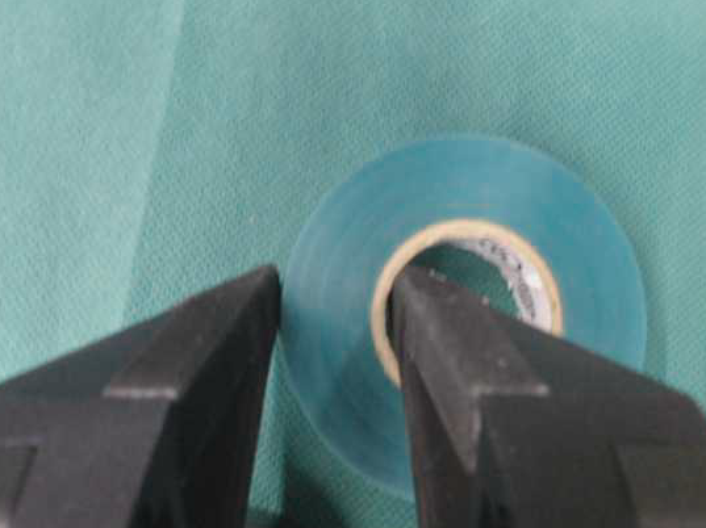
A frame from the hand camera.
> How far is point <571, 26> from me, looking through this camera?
7.3 inches
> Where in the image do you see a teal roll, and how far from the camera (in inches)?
<579, 239>, 6.3 inches
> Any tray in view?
nope
